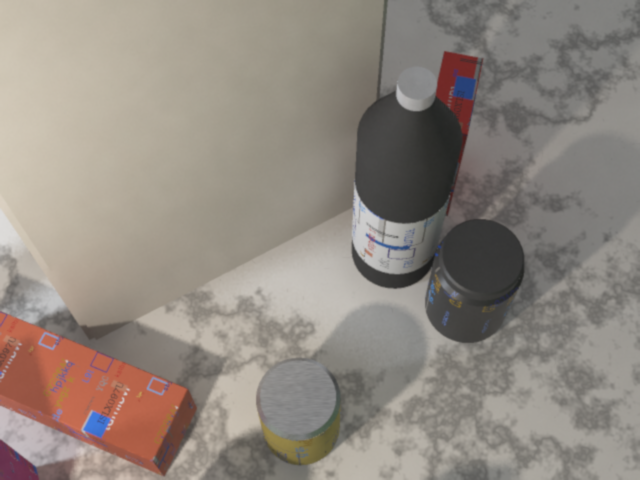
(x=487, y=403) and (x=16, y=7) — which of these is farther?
(x=487, y=403)

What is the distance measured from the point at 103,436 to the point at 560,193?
0.54 meters

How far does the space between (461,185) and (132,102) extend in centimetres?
46.8

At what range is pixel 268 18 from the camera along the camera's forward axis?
0.70 m

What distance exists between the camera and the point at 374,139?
0.80 meters

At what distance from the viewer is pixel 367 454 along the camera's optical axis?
0.95 metres

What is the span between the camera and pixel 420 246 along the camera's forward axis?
3.059ft

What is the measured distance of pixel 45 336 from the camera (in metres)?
0.93

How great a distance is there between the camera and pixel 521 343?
0.99m

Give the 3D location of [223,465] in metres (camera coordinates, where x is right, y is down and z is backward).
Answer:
(-0.092, 0.215, -0.944)

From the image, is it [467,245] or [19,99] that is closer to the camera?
[19,99]

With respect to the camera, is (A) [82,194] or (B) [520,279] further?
(B) [520,279]

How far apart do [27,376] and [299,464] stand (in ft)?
0.87

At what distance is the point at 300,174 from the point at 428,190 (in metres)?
0.15

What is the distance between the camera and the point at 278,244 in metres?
1.04

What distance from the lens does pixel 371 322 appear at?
1003 millimetres

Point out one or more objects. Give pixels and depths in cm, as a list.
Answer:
- can (299, 410): 85.4 cm
- bottle (403, 181): 80.7 cm

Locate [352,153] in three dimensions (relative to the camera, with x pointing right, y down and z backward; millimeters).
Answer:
(31, -83, -949)
